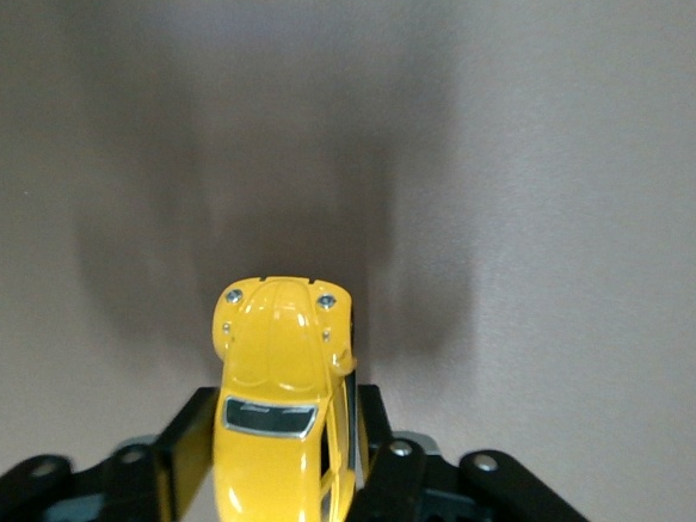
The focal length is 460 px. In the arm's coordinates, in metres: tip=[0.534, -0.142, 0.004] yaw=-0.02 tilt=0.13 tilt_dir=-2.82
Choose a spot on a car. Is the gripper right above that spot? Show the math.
Car: at (284, 403)
Going straight down, the gripper lands at: (286, 405)
Offset right in the picture ≈ 0.007 m
Offset up in the picture ≈ 0.019 m
Picture right, in the arm's axes = (cos(yaw), sin(yaw)) = (cos(-0.02), sin(-0.02)) = (1.000, -0.020)
Picture up, in the arm's axes = (-sin(yaw), cos(yaw)) = (0.020, 1.000)
Move = offset right × picture right + offset up × picture up = 0.007 × (1.000, -0.020) + 0.019 × (0.020, 1.000) = (0.007, 0.019) m
Goal = tip + move = (0.534, -0.142) + (0.007, 0.019) = (0.541, -0.123) m
Distance to move = √(0.007² + 0.019²) = 0.02025 m
Lined up (within 0.02 m)? 0.02025 ≥ 0.02, so no
